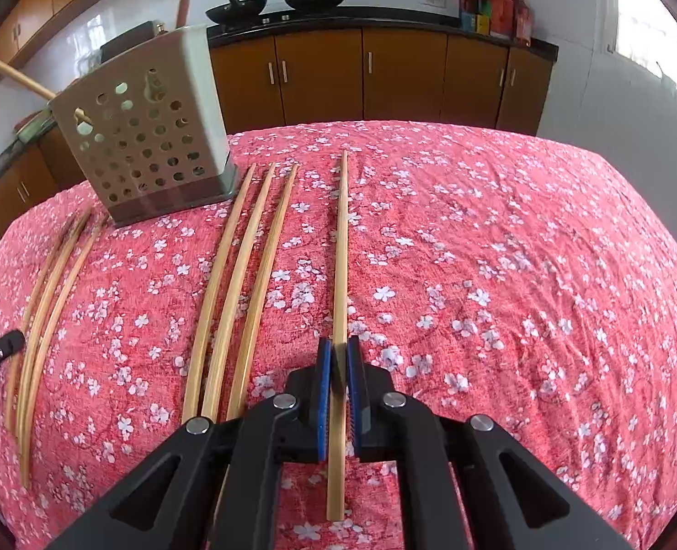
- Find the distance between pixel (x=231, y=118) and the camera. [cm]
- 109.7 cm or so.
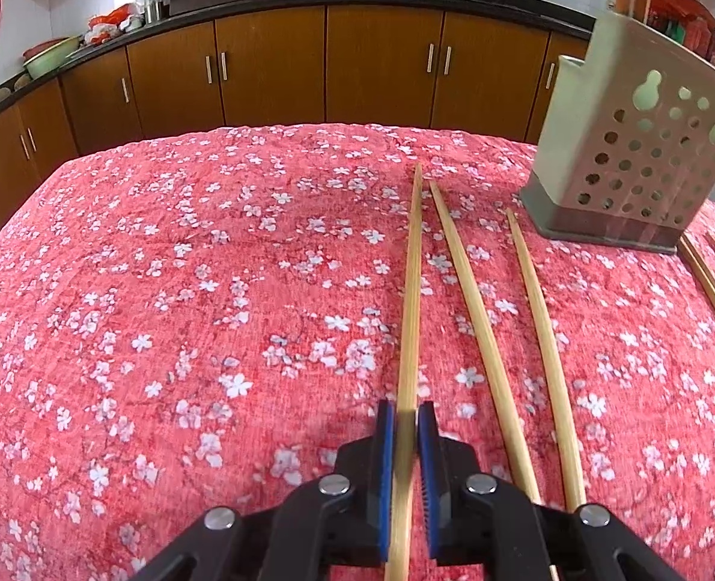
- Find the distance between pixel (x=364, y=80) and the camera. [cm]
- 111.2 cm or so.
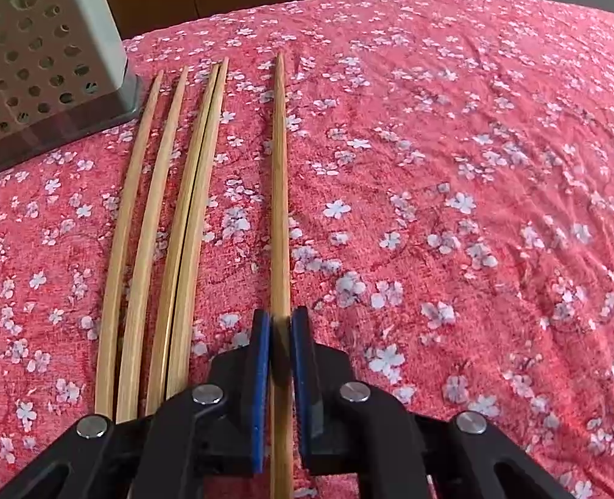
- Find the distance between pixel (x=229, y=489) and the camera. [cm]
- 10.0 cm or so.
